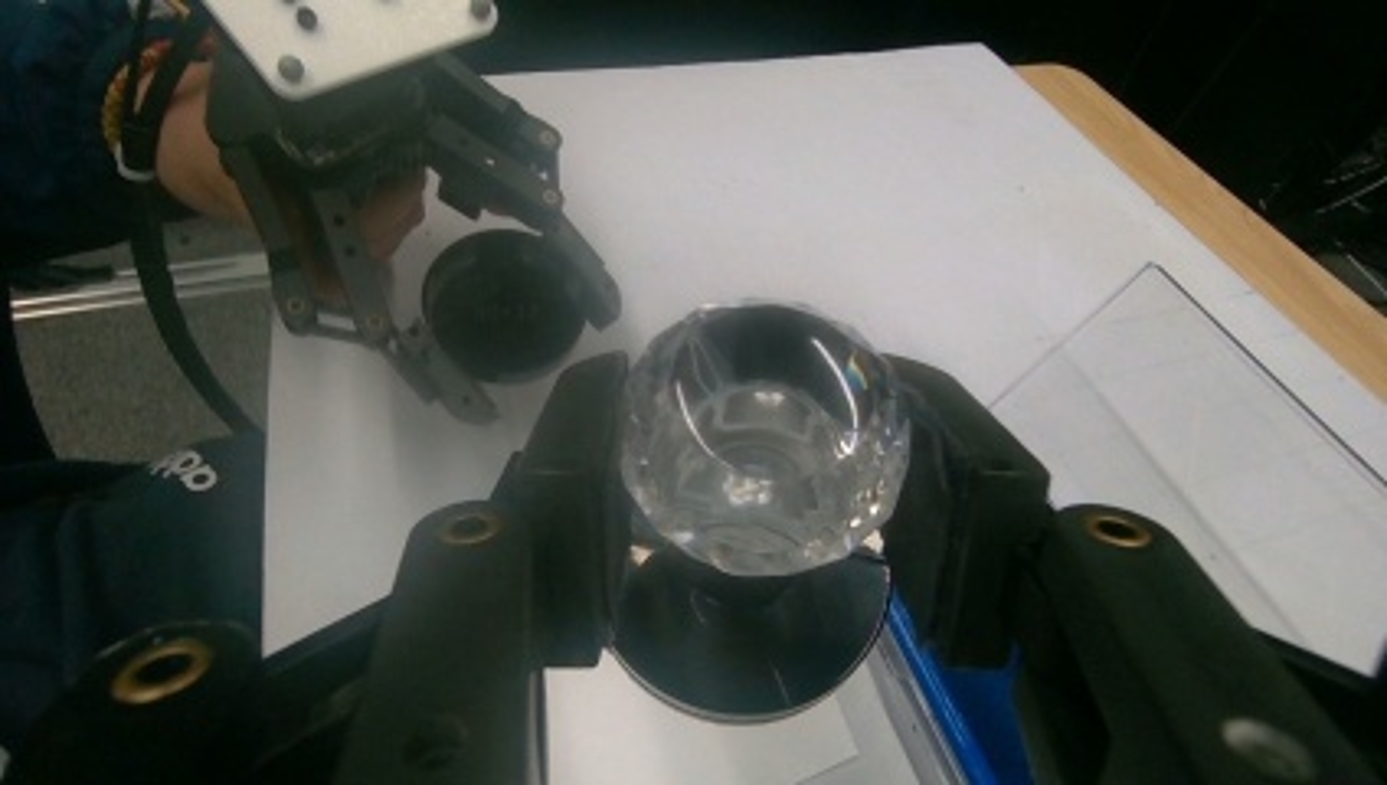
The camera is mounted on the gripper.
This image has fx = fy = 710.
A robot computes the horizontal offset from the cap at <505, 305> to the stamp in image pixels, with x increasing rightward. Is that offset positive or negative?
=> positive
Would pulling the stamp toward the cap at <505, 305> mean dragging it to the left in the image?
=> yes
After applying np.flipud to the image, which would appear higher, the stamp or the cap at <505, 305>?
=> the stamp
If this photo were converted to a disparity image with closer points shown lighter, which would be lighter, the stamp or the cap at <505, 305>?
=> the stamp
A curtain is raised over the photo from its bottom edge. Which of the stamp or the cap at <505, 305> gets covered first?
=> the stamp
